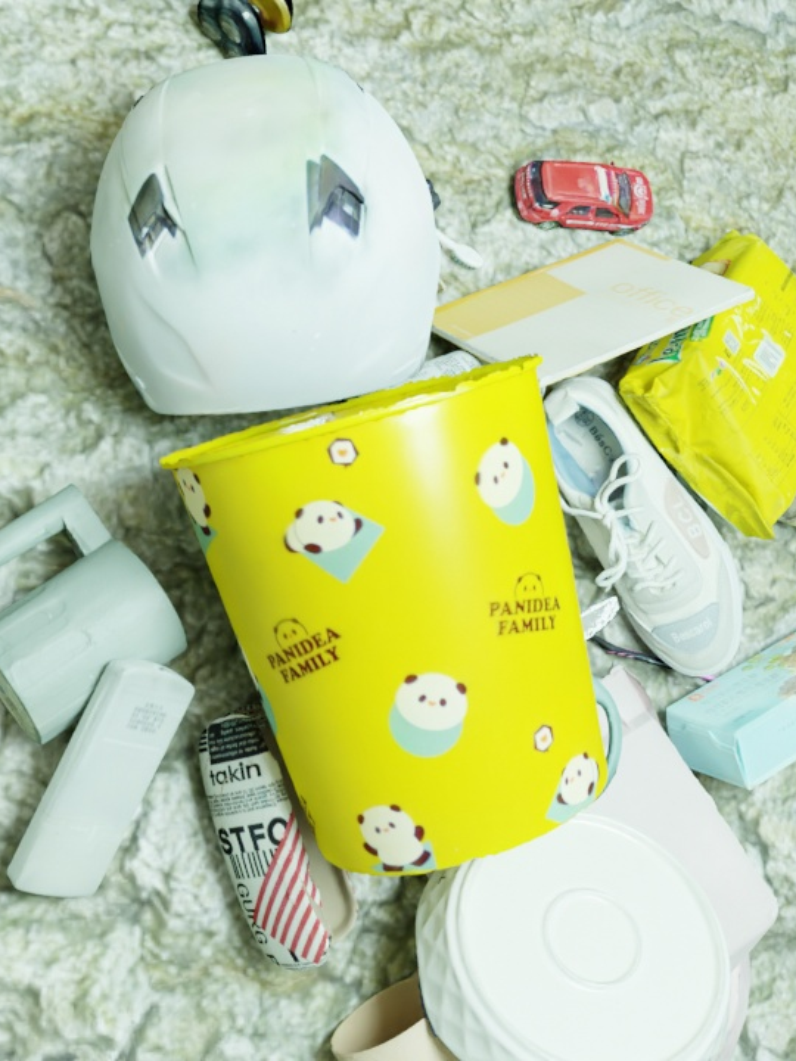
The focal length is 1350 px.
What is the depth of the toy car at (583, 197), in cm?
105.6
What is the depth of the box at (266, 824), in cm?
85.5
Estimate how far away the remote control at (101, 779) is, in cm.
79.4
